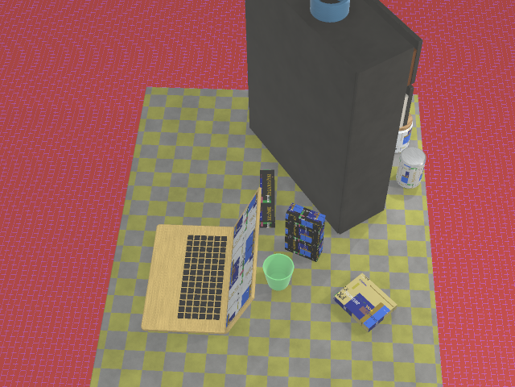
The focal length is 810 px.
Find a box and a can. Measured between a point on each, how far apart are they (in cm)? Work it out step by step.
Box: pixel (304, 231), depth ~ 216.5 cm
Can: pixel (410, 167), depth ~ 231.8 cm
Difference in the image plane ~ 35.8 cm
Depth difference = 231.8 - 216.5 = 15.3 cm
Distance = sqrt(difference in the image plane**2 + depth difference**2) = sqrt(35.8**2 + 15.3**2) = 38.9 cm
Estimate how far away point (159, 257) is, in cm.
225.8
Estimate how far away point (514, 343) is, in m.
3.07
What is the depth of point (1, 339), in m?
3.12
